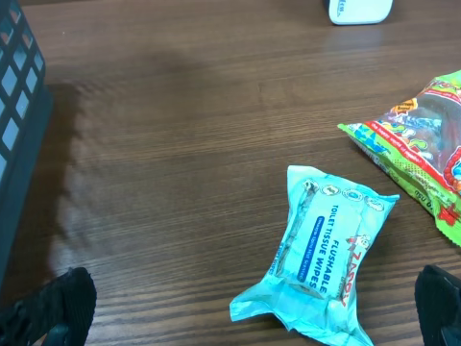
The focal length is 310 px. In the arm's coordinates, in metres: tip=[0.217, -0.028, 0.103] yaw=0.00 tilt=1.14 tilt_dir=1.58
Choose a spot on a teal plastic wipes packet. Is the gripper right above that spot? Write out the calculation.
Teal plastic wipes packet: pixel (304, 292)
Going straight down, the gripper lands: below the picture
Error right in the picture ≈ 0.025 m
Error up in the picture ≈ 0.024 m
Picture right, in the arm's axes = (cos(yaw), sin(yaw)) = (cos(0.00), sin(0.00)) = (1.000, 0.000)
Picture up, in the arm's axes = (-sin(yaw), cos(yaw)) = (0.000, 1.000)
Move = error right × picture right + error up × picture up = 0.025 × (1.000, 0.000) + 0.024 × (0.000, 1.000) = (0.025, 0.024) m
New position = tip + move = (0.217, -0.028) + (0.025, 0.024) = (0.242, -0.004) m
Distance to move = √(0.025² + 0.024²) = 0.035 m
Lined up (within 0.02 m)? 0.035 ≥ 0.02, so no
